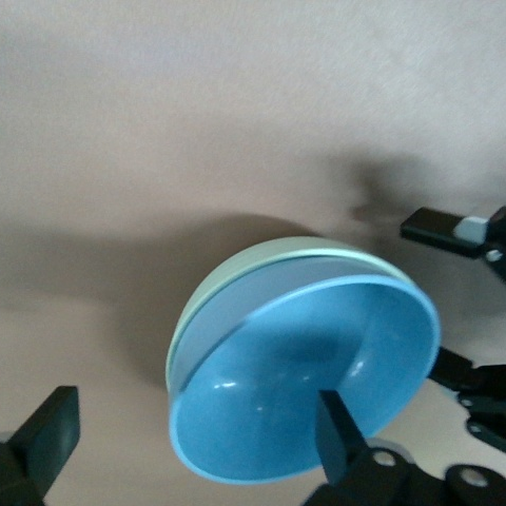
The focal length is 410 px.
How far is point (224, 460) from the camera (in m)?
0.206
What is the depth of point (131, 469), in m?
0.300
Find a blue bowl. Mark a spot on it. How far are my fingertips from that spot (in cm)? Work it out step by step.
Where the fingertips would meet: pixel (198, 411), depth: about 16.4 cm
Blue bowl: pixel (300, 327), depth: about 23.5 cm
Ahead = object depth - fingertip depth = 23.5 - 16.4 = 7.1 cm
Right of the fingertips: about 5.5 cm
Down from the fingertips: about -2.2 cm
Straight-line distance = sqrt(ahead^2 + right^2 + down^2) = sqrt(7.1^2 + 5.5^2 + (-2.2)^2) = 9.2 cm
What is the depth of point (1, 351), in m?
0.242
